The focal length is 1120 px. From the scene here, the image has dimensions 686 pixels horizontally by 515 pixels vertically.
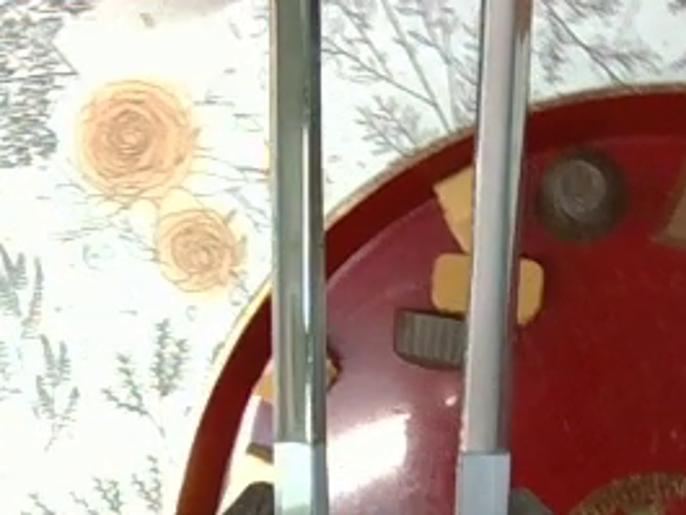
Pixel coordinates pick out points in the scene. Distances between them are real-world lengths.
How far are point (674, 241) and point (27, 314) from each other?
0.677 ft

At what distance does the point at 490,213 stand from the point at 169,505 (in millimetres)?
259

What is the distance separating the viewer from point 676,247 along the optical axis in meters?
0.342

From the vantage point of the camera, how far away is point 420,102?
1.189 ft

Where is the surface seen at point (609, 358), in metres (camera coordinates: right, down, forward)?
(0.083, 0.032, 0.343)

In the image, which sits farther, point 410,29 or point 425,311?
point 410,29

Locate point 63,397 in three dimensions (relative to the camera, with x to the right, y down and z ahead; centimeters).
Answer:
(-9.1, 4.6, 36.6)

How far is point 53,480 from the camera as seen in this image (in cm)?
36.4

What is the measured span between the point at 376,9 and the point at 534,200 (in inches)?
3.14

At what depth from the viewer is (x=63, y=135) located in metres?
0.375

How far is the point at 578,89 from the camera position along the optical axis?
0.357 metres

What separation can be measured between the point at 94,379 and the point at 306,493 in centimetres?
26.1

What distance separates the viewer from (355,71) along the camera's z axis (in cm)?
36.6

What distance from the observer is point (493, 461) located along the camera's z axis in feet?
0.382

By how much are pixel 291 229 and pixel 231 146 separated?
248mm

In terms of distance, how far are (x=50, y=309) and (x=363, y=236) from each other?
106 mm

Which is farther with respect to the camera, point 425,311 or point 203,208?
point 203,208

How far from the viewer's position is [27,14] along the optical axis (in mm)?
380

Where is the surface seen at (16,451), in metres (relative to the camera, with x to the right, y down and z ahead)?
(-0.106, 0.064, 0.366)

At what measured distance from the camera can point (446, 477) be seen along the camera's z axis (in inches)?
13.59
